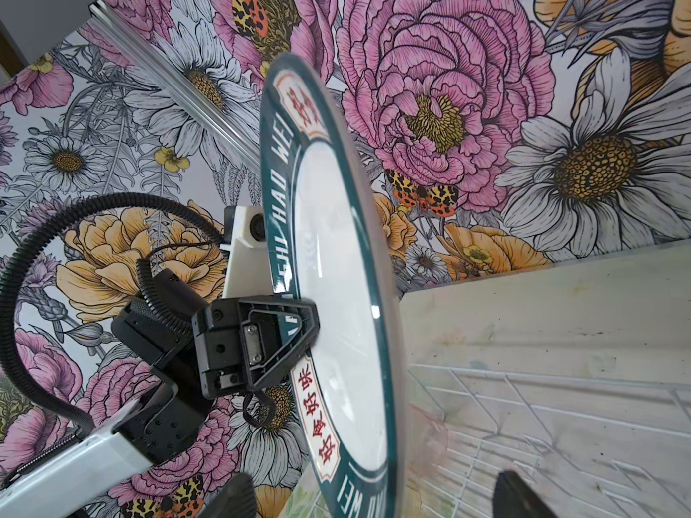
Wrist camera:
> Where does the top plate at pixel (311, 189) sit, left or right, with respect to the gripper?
Left
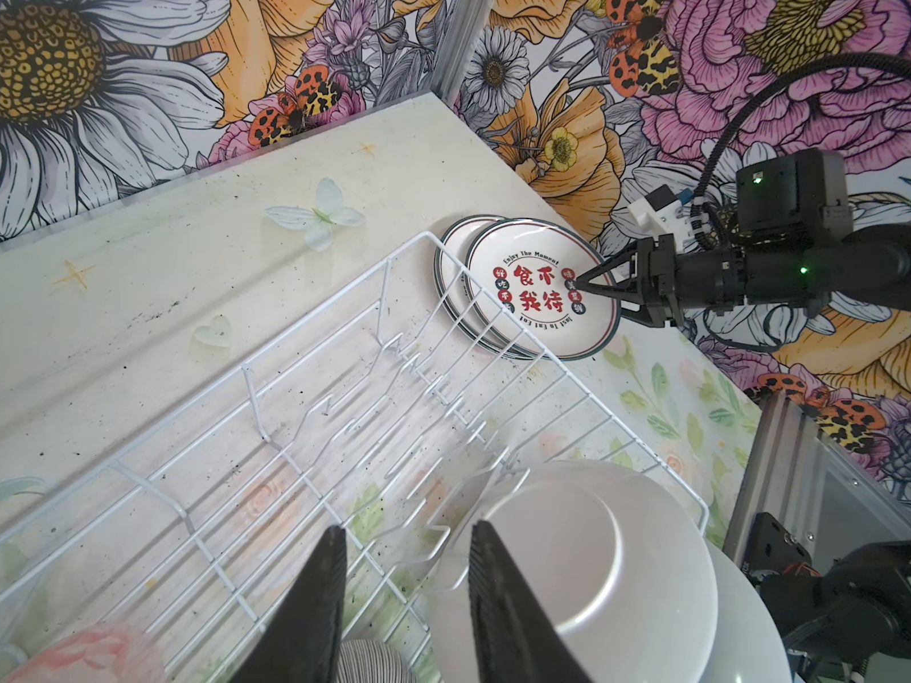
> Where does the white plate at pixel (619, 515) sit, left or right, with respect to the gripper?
Right
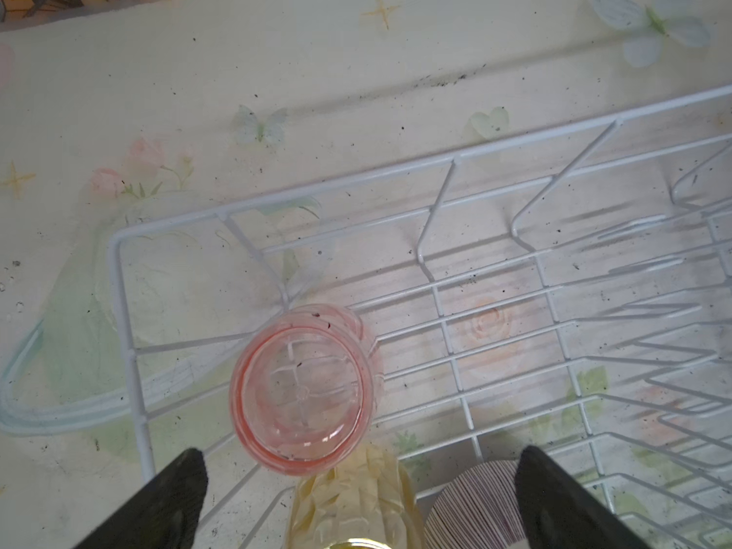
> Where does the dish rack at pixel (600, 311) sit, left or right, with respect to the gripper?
Right
